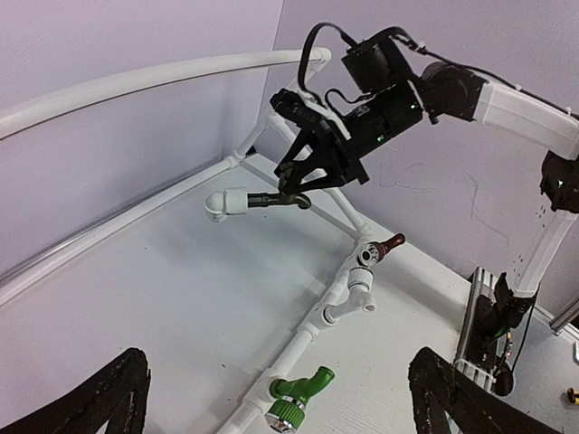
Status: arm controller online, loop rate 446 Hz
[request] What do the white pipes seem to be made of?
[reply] Plastic, probably PVC
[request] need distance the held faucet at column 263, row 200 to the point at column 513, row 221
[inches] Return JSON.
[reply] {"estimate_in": 23.5}
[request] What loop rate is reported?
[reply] The reported loop rate is 446 Hz.
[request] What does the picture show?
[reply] A black robotic hand on a white arm reaches toward a dark fitting on a frame of white pipes, with green and dark red handled fittings nearby.
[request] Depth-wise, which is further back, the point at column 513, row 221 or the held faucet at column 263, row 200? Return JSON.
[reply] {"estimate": "point at column 513, row 221"}
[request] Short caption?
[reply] Robot hand gripping a pipe valve
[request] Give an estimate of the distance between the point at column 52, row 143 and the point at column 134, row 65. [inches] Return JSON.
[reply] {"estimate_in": 8.1}
